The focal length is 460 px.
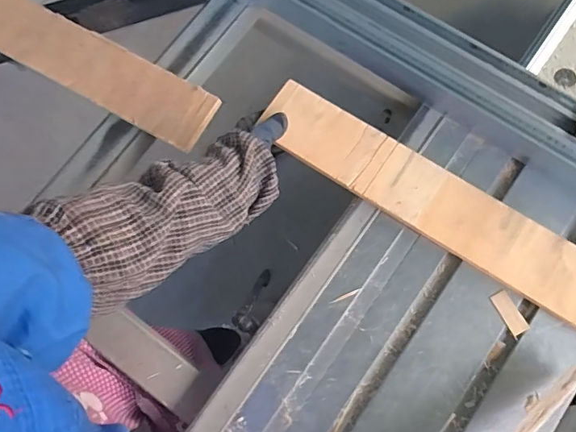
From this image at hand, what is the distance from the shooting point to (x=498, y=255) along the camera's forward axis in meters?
0.56

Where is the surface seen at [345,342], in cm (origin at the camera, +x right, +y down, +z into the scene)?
(7.1, 15.5, 55.4)

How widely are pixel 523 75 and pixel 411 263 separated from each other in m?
0.27

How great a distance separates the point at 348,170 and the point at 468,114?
18.3 cm

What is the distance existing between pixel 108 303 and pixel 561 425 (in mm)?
511

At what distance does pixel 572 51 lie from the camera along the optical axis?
2.424 ft

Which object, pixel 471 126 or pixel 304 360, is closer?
pixel 304 360

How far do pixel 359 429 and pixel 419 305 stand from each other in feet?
0.55

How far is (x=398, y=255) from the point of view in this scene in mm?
580

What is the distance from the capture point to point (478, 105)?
57.8cm

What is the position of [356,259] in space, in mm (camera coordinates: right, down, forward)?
(88, 57, 586)

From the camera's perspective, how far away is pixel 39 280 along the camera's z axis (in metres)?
0.33

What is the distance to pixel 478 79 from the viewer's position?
0.57 metres

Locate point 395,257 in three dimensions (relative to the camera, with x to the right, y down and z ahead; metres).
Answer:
(0.139, 0.054, 0.580)

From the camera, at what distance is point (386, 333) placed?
55.2 centimetres

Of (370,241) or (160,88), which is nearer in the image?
(370,241)

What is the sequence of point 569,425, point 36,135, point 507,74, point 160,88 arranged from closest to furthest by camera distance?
1. point 569,425
2. point 507,74
3. point 160,88
4. point 36,135

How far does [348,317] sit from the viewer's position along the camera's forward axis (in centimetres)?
56.2

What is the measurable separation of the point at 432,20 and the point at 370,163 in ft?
0.67

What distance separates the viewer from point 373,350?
54.7cm

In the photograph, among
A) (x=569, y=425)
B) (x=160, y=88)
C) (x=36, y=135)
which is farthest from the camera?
(x=36, y=135)

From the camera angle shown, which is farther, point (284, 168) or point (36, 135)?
point (36, 135)

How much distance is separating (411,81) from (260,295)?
13.92 inches
